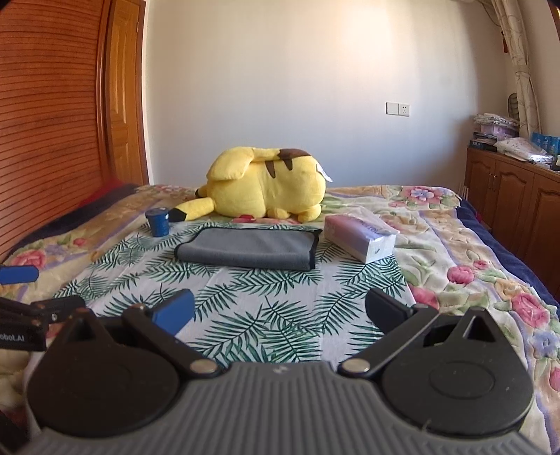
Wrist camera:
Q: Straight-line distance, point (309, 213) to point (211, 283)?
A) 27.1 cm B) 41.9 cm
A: B
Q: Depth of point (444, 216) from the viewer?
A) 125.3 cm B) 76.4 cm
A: B
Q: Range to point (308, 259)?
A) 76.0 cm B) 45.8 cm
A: B
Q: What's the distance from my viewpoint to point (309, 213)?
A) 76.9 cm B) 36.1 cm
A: A
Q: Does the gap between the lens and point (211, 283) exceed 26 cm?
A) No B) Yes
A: B
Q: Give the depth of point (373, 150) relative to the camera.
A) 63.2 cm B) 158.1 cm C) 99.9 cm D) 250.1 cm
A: B
